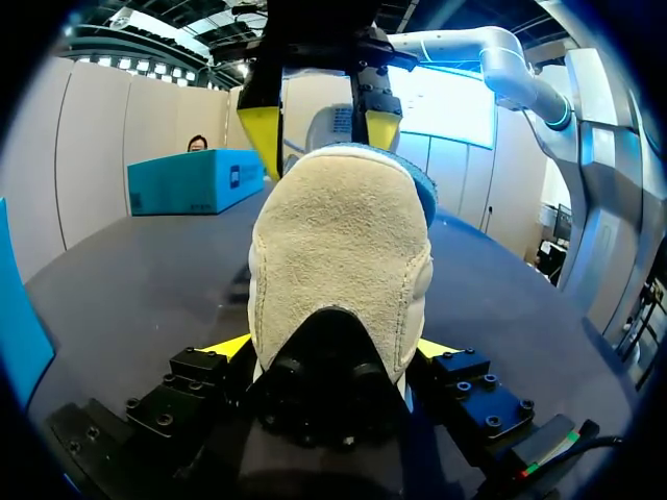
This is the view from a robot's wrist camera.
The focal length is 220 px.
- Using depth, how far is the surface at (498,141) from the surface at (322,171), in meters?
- 2.705 m
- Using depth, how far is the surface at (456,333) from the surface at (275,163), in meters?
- 0.184 m
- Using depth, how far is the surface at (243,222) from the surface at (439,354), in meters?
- 0.382 m
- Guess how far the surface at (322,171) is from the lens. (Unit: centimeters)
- 6.7 cm
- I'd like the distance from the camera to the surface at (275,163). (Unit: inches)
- 3.8 in
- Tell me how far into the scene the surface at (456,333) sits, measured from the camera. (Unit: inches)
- 6.2 in
